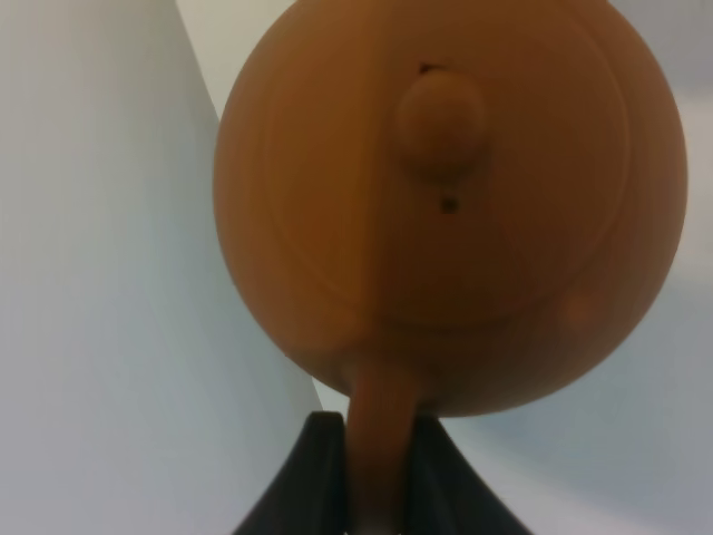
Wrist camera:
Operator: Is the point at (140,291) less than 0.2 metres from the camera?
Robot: no
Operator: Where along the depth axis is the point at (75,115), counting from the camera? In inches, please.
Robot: 11.7 inches
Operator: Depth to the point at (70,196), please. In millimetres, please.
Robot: 298 millimetres
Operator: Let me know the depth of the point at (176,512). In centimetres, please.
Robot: 32.9 centimetres
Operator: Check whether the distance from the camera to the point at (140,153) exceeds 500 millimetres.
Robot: no
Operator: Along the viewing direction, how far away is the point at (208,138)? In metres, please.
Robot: 0.322 metres
